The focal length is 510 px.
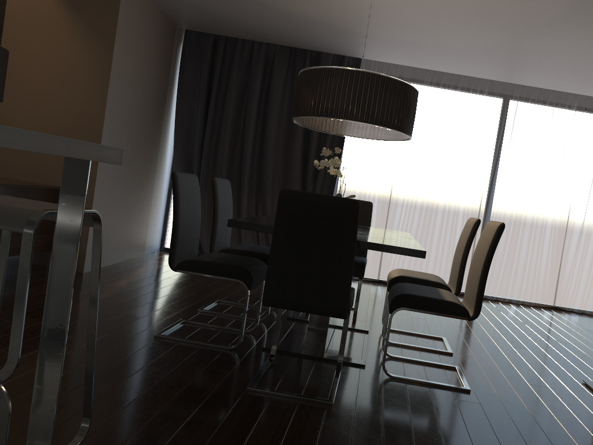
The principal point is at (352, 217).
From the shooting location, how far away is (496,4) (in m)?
3.65

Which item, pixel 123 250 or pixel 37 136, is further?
pixel 123 250

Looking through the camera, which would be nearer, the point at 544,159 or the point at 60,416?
the point at 60,416

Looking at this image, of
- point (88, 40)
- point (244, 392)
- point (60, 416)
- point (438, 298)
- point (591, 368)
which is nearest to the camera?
point (60, 416)

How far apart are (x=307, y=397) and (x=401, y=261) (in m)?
3.89

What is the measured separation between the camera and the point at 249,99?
18.8 feet

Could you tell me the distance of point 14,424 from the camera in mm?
1789

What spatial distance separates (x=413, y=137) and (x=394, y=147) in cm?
26

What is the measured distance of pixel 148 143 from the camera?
207 inches

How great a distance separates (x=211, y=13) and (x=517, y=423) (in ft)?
14.2

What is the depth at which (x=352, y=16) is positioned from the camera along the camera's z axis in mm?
4347

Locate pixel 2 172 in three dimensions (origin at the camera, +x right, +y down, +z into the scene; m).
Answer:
(-2.95, -0.38, 4.29)

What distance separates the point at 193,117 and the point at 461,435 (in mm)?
4819

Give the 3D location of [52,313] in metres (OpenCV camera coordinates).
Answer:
(-0.76, 0.24, 1.29)

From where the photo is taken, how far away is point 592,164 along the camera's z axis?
20.2 ft

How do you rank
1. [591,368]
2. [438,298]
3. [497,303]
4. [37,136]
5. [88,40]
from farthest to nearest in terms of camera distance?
[497,303] → [88,40] → [591,368] → [438,298] → [37,136]

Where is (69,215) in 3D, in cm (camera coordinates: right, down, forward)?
(-71, -1, 128)

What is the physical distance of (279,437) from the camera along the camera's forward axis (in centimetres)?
199

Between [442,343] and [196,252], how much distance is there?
6.26 ft

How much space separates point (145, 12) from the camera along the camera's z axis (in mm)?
4701

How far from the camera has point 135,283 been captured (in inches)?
165

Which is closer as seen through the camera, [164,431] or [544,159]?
[164,431]

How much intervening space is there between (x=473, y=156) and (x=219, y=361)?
431cm
